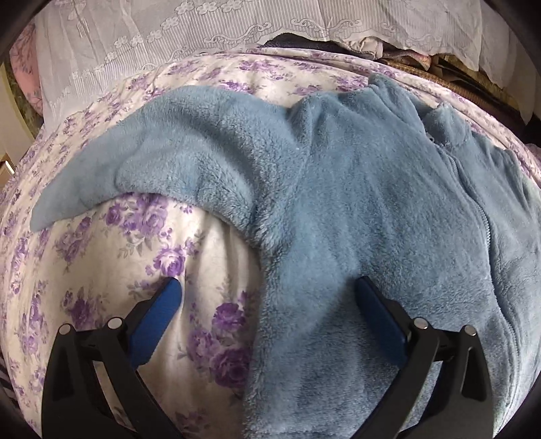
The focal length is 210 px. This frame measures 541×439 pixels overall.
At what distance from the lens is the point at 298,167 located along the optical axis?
4.78 inches

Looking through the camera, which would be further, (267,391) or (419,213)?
(419,213)

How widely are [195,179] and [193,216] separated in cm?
2.3

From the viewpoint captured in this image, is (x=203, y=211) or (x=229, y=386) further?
(x=203, y=211)

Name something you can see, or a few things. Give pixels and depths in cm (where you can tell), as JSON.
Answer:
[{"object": "blue fleece zip jacket", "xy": [355, 203], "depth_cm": 11.1}, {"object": "woven case", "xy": [450, 81]}, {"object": "purple-flowered cover", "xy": [112, 263], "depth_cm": 9.7}, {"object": "white lace cloth", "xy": [203, 37]}]

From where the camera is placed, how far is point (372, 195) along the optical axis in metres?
0.115

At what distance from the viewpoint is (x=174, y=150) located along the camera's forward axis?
0.129 m

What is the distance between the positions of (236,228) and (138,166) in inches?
3.16

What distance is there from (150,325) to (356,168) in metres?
0.147

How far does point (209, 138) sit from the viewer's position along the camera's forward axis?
135 mm

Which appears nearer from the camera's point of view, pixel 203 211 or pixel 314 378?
pixel 314 378

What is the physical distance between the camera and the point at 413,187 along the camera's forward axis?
116 mm

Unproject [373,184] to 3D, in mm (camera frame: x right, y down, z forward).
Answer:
(68, -24, 120)

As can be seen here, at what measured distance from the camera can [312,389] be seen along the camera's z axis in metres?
0.064

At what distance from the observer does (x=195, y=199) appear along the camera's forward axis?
117mm

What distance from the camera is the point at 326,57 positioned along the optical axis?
0.268m

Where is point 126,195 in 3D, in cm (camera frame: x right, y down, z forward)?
(-10.3, -1.9, 12.5)

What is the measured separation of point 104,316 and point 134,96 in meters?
0.370
